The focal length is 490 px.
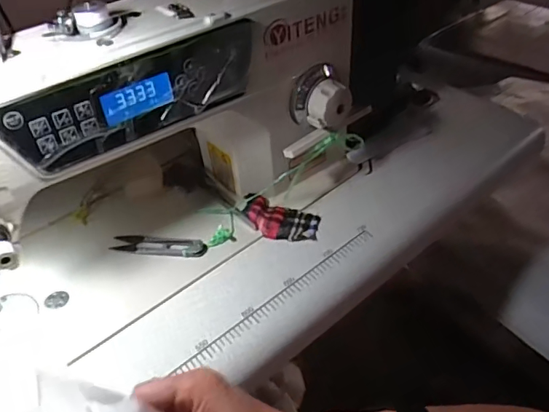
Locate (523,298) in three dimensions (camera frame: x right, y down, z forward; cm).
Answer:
(30.2, 11.3, 58.9)

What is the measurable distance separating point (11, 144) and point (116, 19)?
123 millimetres

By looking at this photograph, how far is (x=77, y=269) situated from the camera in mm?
486

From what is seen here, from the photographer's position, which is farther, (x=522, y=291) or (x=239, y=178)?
(x=522, y=291)

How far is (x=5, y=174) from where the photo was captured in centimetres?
34.0

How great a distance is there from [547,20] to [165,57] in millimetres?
1475

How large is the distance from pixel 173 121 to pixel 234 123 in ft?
0.29

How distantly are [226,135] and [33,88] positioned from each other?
0.20 meters

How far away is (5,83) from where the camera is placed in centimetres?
32.1

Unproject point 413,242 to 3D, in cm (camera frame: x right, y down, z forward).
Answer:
(13.4, 3.5, 46.6)

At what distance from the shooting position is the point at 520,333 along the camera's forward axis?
0.60 metres

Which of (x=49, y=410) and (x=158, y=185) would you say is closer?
(x=49, y=410)

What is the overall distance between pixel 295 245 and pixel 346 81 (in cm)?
17.4

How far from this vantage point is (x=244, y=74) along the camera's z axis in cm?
41.8

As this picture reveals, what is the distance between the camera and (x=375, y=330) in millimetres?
930

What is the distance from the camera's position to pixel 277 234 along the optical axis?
48.8cm

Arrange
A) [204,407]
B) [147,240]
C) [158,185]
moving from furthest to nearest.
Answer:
1. [158,185]
2. [147,240]
3. [204,407]

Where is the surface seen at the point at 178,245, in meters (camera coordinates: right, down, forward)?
(-0.097, 0.040, 0.490)

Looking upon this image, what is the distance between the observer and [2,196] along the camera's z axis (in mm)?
348

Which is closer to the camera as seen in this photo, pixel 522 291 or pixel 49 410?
pixel 49 410

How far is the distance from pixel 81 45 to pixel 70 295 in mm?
234

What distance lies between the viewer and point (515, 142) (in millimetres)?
581

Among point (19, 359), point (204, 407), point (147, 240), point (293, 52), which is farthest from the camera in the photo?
point (147, 240)
